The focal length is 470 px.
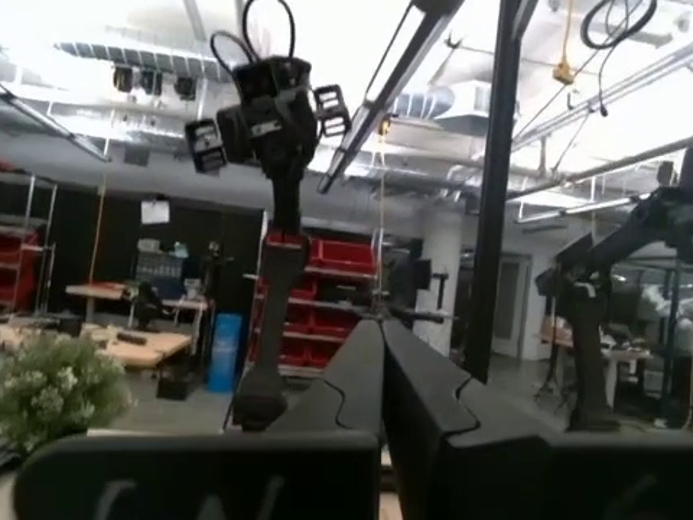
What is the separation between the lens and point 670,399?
15.576 feet

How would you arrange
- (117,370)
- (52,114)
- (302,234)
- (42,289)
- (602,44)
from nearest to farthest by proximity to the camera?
1. (117,370)
2. (302,234)
3. (602,44)
4. (42,289)
5. (52,114)

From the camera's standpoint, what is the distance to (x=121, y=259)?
466.7cm

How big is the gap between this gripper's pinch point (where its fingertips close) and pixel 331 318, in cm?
472.0

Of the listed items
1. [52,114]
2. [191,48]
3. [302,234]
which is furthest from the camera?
[52,114]

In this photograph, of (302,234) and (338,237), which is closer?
(302,234)

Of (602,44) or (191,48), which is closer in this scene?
(602,44)

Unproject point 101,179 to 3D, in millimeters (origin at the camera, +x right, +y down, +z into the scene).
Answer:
(-2566, -839, 4842)

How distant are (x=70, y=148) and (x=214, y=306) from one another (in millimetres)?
2276

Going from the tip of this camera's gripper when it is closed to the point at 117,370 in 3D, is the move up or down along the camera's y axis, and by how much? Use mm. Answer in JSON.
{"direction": "down", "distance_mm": 150}

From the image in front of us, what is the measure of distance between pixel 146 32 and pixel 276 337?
12.859ft

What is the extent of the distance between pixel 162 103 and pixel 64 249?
1.718 meters

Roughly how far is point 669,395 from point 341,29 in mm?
4714

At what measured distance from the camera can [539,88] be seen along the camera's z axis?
11.763ft

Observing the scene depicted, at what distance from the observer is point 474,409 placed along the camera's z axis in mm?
65

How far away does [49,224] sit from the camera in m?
4.437

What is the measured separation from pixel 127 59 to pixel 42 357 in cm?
423.9

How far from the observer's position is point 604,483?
0.036m

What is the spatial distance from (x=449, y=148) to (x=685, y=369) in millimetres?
3341

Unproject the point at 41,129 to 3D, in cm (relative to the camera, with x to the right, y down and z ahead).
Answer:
(-317.9, -136.0, 478.5)

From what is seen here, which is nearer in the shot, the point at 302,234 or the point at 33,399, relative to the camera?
the point at 33,399

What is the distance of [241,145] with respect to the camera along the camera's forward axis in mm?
526

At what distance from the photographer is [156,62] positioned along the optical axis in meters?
4.181

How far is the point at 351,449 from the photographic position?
37 mm

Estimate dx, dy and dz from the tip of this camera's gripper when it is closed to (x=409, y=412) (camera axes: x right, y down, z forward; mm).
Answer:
(2, 5, -34)

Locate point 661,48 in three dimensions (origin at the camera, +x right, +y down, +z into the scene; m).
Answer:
(2.111, -1.416, 3.146)

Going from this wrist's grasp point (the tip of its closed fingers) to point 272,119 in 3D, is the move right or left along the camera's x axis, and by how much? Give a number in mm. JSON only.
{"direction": "left", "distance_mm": 93}
